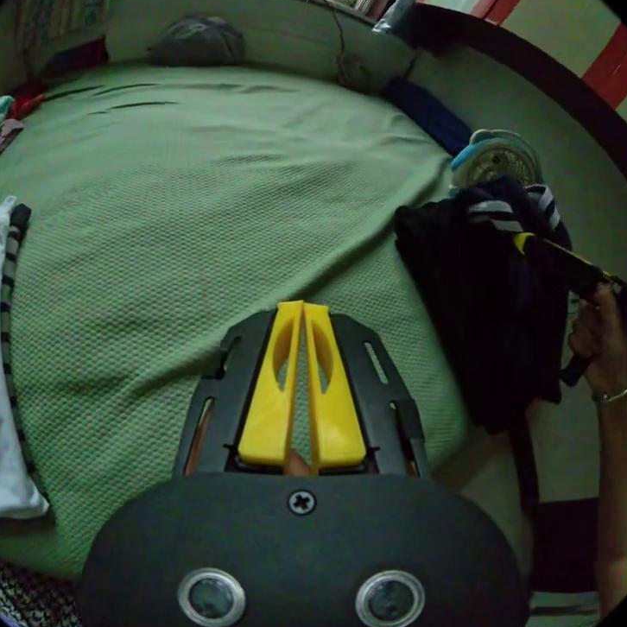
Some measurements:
From the camera, how far is the spot at (402, 231), in mm? A rough figure will do.
Answer:
around 319 millimeters
Say the depth of the spot at (375, 182). In mm, please. A rough figure will do.
Answer:
around 416 millimeters
I'd like the distance from the camera to the spot at (136, 345). In mm, please. A rough figure will do.
Answer:
around 179 millimeters
Checking: how far is the spot at (140, 447) from my camera right now, in mm? A rough figure will do.
Answer:
around 149 millimeters
Who is nearer to the camera, the spot at (327, 218) or the spot at (385, 193)?
Answer:
the spot at (327, 218)
For this image, determine the depth of the spot at (488, 385). In mm, please. A rough figure will do.
Answer:
around 239 millimeters
Distance, the spot at (402, 231) to the spot at (140, 447), in mm? A rough figure will do.
Answer:
around 390 millimeters
